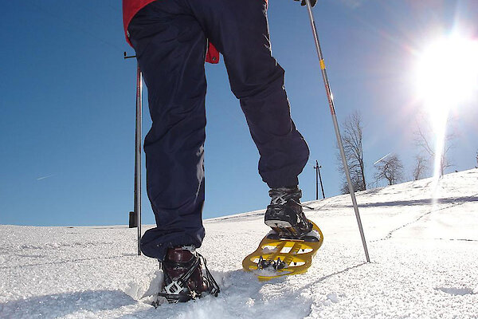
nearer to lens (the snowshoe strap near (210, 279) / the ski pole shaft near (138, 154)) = snowshoe strap
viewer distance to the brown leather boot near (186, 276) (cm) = 136
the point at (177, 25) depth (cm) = 161
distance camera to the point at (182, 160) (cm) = 150
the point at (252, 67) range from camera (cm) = 166
